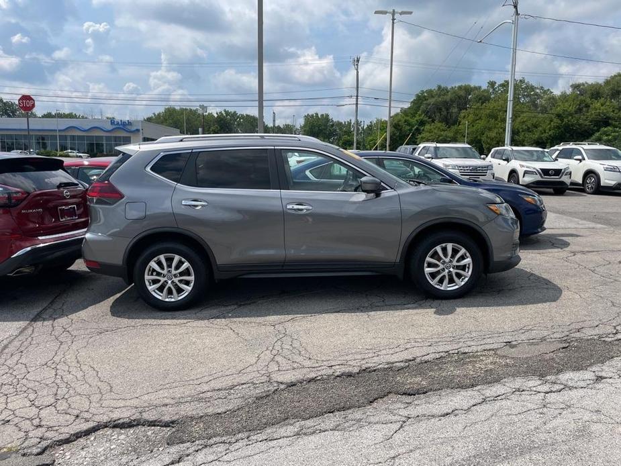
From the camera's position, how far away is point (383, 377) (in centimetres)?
396

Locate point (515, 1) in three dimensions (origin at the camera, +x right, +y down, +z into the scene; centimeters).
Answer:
(1040, -1175, 2694)

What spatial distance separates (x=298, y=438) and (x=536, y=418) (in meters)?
1.51

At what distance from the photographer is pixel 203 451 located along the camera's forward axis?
309 cm

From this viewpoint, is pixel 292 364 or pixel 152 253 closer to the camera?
pixel 292 364

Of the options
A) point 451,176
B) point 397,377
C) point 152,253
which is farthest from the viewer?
point 451,176

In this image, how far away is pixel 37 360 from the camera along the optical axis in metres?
4.41

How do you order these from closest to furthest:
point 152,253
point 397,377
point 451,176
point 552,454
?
point 552,454 → point 397,377 → point 152,253 → point 451,176

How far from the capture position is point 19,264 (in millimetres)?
5625

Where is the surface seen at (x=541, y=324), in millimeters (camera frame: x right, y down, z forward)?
(2175, 863, 4996)

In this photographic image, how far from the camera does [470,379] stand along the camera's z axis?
3.90 metres

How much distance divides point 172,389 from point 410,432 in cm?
173

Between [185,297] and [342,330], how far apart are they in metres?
1.72

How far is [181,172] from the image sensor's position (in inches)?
219

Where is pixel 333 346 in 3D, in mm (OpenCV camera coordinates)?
(196, 977, 4555)

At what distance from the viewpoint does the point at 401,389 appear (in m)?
3.77

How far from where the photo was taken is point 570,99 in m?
66.4

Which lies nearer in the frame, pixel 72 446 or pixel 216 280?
pixel 72 446

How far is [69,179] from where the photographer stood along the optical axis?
6727 millimetres

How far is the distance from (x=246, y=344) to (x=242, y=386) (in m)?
0.80

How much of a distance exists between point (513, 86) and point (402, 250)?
26193mm

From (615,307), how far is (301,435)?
3.94m

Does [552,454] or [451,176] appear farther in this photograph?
[451,176]
